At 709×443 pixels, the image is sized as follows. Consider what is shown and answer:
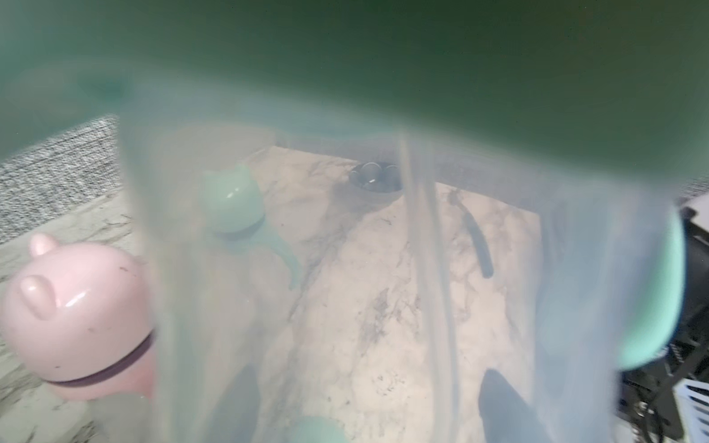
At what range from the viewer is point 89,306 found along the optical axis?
0.162 meters

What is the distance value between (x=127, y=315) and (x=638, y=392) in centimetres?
44.3

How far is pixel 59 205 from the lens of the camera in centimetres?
45.5

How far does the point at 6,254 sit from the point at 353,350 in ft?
1.539

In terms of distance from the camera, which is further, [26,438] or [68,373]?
[26,438]

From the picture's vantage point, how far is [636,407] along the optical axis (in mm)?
287

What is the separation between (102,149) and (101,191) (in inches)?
2.69

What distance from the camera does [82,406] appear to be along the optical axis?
0.272 m

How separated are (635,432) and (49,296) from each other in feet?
1.511

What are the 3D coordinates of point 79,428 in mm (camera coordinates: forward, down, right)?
(260, 163, -232)

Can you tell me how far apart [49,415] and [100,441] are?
0.056 metres

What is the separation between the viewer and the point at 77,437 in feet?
0.840

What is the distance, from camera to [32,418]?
265 mm

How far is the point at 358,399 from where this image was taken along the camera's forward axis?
215 millimetres

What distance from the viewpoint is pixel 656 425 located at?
0.278m

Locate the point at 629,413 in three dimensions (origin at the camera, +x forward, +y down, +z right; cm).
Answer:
(28.4, 17.0, 26.1)

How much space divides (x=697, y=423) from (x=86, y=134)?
0.839 metres

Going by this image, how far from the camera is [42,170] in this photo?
0.444 m

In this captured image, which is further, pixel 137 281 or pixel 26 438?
pixel 26 438

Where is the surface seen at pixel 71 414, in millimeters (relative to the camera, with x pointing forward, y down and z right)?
(267, 155, -245)
